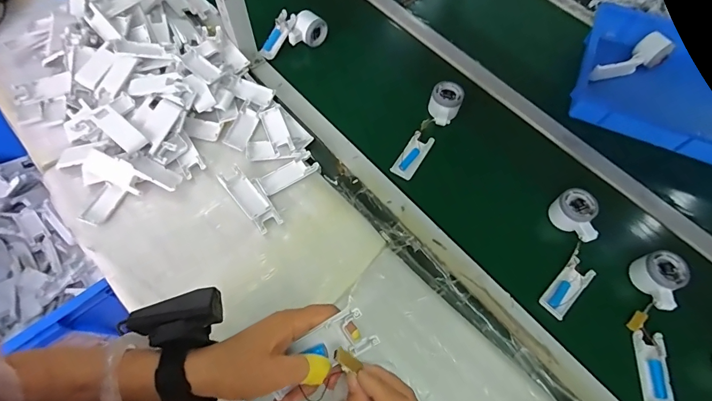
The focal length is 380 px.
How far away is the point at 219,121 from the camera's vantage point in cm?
70.8

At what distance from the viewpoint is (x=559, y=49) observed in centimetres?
90.5

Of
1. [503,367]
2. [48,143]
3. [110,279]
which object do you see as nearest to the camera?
[503,367]

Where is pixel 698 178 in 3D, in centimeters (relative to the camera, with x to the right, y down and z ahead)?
(68.6, -4.3, 75.8)

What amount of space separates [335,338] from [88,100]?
67.2cm

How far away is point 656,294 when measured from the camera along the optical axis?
576 mm

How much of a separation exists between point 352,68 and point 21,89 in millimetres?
623

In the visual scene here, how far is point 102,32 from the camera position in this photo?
2.388 ft

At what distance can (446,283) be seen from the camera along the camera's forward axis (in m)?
0.595

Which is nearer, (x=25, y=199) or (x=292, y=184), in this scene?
(x=292, y=184)

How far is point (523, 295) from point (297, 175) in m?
0.430

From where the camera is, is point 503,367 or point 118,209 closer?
point 503,367

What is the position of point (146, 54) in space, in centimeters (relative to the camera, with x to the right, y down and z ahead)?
(-39.5, -27.5, 71.6)

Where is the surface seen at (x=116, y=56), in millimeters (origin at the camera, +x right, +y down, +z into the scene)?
(-441, -265, 703)

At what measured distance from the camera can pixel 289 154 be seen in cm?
67.5

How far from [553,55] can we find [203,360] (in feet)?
3.186

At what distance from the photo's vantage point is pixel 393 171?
2.227 feet

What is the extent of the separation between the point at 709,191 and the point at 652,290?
0.320 m

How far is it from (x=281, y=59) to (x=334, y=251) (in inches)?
17.82

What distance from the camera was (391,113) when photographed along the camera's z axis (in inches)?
33.46

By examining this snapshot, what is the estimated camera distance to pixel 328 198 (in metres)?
0.630

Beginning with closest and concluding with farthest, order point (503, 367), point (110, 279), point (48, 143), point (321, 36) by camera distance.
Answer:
1. point (503, 367)
2. point (110, 279)
3. point (48, 143)
4. point (321, 36)
